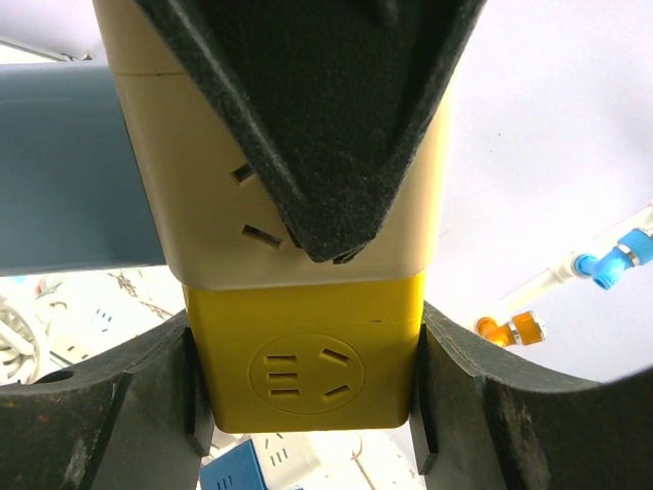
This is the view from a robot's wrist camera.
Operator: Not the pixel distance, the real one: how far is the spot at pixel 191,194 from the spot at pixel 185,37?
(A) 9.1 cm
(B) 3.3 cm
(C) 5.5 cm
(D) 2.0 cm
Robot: (B)
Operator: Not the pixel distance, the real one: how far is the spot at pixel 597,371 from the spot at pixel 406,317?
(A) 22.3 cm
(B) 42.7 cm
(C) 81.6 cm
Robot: (C)
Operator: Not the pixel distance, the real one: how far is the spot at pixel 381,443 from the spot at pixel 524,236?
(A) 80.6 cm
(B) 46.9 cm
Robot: (B)
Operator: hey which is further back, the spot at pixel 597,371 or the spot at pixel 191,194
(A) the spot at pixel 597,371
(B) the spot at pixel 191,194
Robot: (A)
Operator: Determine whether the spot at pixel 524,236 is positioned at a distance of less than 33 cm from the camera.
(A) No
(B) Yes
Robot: (A)
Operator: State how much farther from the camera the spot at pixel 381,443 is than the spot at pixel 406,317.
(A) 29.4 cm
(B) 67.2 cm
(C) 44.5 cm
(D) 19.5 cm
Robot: (B)
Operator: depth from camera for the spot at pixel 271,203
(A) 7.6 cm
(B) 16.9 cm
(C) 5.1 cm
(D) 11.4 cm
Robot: (A)
